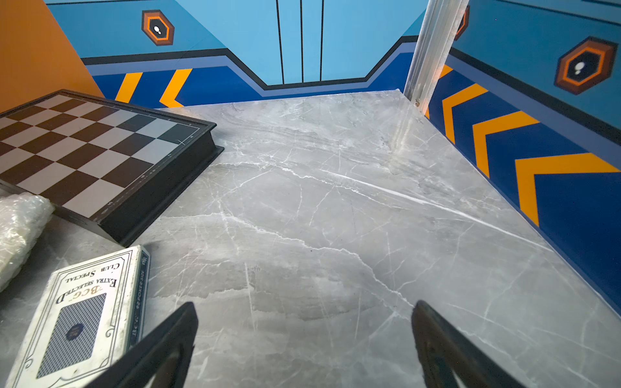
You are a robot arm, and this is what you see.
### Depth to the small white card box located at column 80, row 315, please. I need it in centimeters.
15.7

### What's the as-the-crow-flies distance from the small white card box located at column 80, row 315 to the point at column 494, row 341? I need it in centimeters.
29.4

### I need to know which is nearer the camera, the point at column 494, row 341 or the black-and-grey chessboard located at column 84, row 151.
point at column 494, row 341

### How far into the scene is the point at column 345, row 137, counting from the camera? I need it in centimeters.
32.5

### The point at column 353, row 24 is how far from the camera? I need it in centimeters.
36.8

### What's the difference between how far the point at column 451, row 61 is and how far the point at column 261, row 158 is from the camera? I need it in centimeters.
6.5

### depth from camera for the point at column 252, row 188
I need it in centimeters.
26.0

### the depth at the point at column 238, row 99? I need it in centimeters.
42.6

